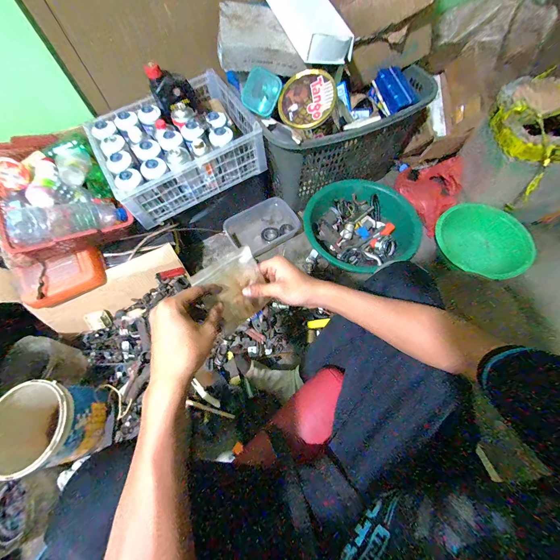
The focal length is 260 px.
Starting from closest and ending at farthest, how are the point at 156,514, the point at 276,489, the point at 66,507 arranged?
the point at 156,514 → the point at 276,489 → the point at 66,507

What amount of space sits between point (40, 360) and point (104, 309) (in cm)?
19.7

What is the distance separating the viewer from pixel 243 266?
0.390 meters

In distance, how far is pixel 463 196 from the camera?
942mm

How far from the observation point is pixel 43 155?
67.5cm

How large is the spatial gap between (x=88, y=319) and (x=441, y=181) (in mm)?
1284

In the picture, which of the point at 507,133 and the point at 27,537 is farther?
the point at 507,133

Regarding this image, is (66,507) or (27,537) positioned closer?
(27,537)

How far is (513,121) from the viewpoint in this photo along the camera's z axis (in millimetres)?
709

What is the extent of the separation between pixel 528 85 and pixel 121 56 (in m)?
1.164

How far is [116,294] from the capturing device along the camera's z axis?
775 millimetres

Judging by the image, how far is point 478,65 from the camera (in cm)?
93.0

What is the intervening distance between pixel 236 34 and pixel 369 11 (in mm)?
363

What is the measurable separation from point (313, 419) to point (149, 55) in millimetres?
1035

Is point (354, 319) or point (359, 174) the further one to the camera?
point (359, 174)

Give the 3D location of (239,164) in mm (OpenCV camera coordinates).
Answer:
(-119, -341, 762)

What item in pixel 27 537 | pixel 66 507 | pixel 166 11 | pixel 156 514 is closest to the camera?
pixel 156 514

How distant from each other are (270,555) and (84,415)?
55.8 cm

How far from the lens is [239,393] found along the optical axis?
68.8 centimetres

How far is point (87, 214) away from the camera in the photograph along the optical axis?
633 millimetres

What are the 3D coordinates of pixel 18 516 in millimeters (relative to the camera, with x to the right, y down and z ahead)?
(-575, 521, 567)

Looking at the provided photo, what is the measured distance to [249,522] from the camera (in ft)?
1.102

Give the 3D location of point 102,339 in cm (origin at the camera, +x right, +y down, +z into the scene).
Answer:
(-53.7, 18.1, 77.9)
